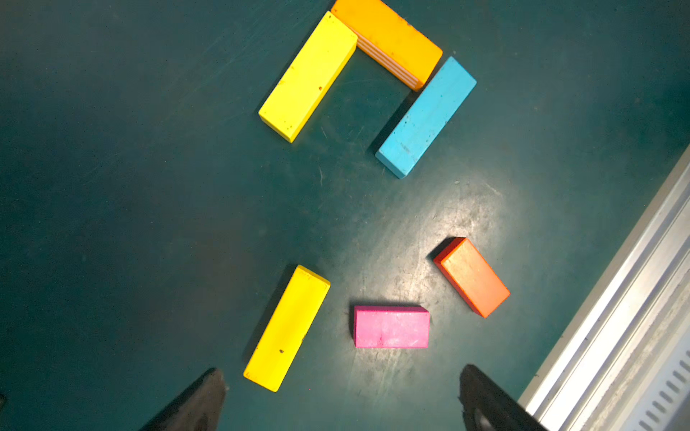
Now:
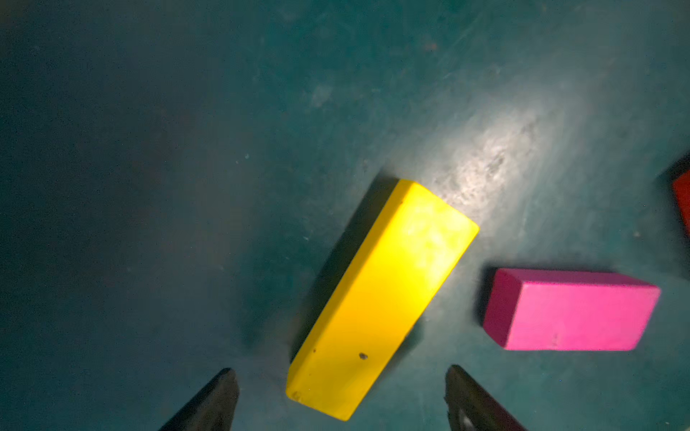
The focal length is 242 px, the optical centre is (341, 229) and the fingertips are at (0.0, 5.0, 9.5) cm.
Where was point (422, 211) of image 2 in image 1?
[303, 278]
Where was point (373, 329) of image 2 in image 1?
[286, 336]
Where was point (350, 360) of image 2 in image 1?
[275, 353]
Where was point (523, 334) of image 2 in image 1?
[361, 337]
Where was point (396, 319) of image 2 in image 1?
[297, 331]
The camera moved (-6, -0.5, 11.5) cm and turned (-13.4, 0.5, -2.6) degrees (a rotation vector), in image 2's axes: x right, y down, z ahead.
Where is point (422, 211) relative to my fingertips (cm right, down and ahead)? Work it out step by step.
Same point in image 1: (303, 278)
Lens distortion: small
Without the rotation = (303, 278) rotated by (13.4, -0.5, 2.6) degrees = (301, 219)
Disparity in x = 301 - 422 = -121 px
Pixels from centre = 301 - 341 = -40 px
Depth = (focal length * move right - pixels from centre * move ahead) / disparity = (242 * (-6) - (-40) * 11.5) / (-121) = (-1452 - (-460)) / (-121) = -992 / (-121) = 8.2 cm
Right of the camera = (x - centre x) * depth / focal length = (422 - 341) * 8.2 / 242 = 2.7 cm
Down from the camera = (y - centre y) * depth / focal length = (211 - 229) * 8.2 / 242 = -0.6 cm
From the fingertips = (right, down, depth) - fingertips = (2.7, -0.6, 8.2) - (0.0, 5.0, 9.5) = (2.7, -5.6, -1.3) cm
If I closed now, would that point be between the fingertips? no
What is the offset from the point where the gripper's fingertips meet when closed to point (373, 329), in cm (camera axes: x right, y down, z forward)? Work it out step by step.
Same point in image 1: (286, 336)
Lens distortion: small
Without the rotation = (286, 336) rotated by (13.4, -0.5, 2.6) degrees = (284, 271)
Disparity in x = 284 - 373 = -89 px
Pixels from centre = 284 - 341 = -57 px
Depth = (focal length * move right - pixels from centre * move ahead) / disparity = (242 * (-6) - (-57) * 11.5) / (-89) = (-1452 - (-655.5)) / (-89) = -796.5 / (-89) = 8.9 cm
Right of the camera ~ 1.2 cm
Down from the camera ~ 3.4 cm
From the fingertips = (right, down, depth) - fingertips = (1.2, 3.4, 8.9) - (0.0, 5.0, 9.5) = (1.2, -1.6, -0.6) cm
If I closed now, would that point be between the fingertips? maybe
